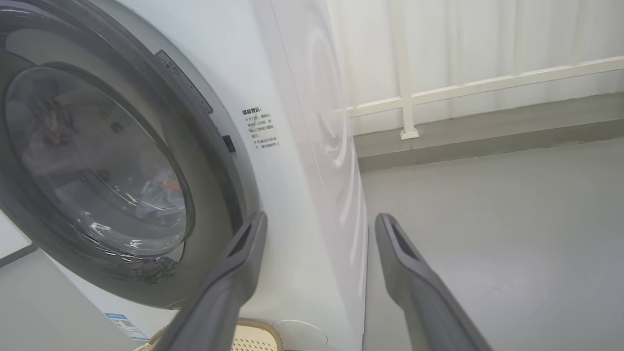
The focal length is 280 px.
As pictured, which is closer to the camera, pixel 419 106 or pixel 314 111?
pixel 314 111

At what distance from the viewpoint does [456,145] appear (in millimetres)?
1069

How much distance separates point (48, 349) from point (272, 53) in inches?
42.72

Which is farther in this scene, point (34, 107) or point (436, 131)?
point (436, 131)

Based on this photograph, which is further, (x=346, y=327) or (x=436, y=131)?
(x=436, y=131)

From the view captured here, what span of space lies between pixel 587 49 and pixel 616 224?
0.729 meters

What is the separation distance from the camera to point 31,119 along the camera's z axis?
0.379m

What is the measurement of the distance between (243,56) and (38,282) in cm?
149.4

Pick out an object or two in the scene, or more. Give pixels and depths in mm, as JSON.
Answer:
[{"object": "low grey kerb", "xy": [514, 129], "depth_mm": 1032}, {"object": "white railing", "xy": [503, 79], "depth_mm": 1063}]

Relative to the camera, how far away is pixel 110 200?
19.90 inches

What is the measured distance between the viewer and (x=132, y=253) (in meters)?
0.457

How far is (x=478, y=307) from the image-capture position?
539 mm

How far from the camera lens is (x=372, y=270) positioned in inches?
27.90

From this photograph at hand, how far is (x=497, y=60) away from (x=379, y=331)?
42.87 inches

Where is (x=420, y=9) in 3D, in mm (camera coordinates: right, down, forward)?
(399, -615, 1053)

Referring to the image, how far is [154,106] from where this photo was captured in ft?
0.894

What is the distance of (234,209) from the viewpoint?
0.313 metres

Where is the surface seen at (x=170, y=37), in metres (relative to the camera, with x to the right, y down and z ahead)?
(-0.143, -0.138, 0.285)
